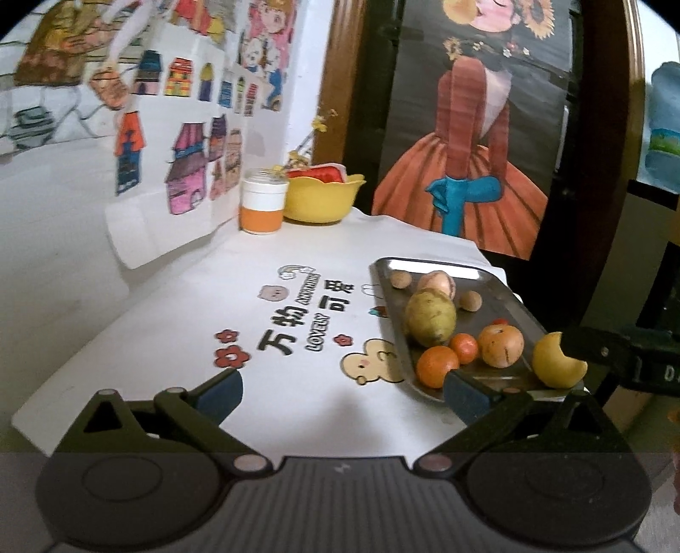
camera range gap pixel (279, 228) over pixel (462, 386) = 43.5 centimetres
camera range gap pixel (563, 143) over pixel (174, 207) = 46.2 centimetres
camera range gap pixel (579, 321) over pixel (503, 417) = 72.0 centimetres
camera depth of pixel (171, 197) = 30.8 centimetres
